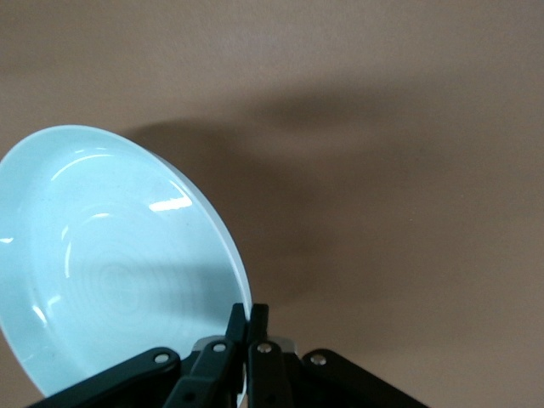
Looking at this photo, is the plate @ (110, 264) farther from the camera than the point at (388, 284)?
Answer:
no
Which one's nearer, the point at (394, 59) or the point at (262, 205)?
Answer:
the point at (394, 59)
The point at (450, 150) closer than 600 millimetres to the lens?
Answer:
yes
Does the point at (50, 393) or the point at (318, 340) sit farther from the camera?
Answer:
the point at (318, 340)
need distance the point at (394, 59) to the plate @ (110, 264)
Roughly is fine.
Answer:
229 millimetres
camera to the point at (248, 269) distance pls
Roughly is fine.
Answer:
297 millimetres
